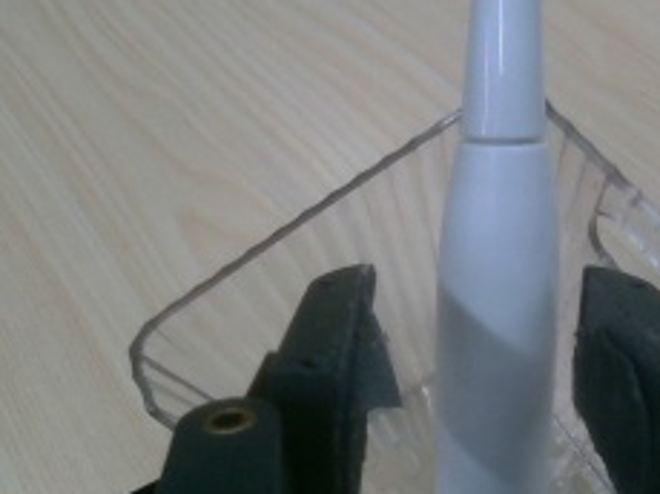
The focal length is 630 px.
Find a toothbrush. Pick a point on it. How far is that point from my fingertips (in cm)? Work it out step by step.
Where the fingertips would meet: at (467, 308), depth ≈ 11.2 cm
Toothbrush: at (500, 213), depth ≈ 8.9 cm
Ahead = object depth - fingertip depth = 8.9 - 11.2 = -2.3 cm
Right of the fingertips ≈ 0.3 cm
Down from the fingertips ≈ -1.5 cm
Total distance = √(ahead² + right² + down²) = √((-2.3)² + 0.3² + (-1.5)²) = 2.8 cm
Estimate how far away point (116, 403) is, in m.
0.221
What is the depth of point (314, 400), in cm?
7.2
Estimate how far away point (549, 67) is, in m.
0.275
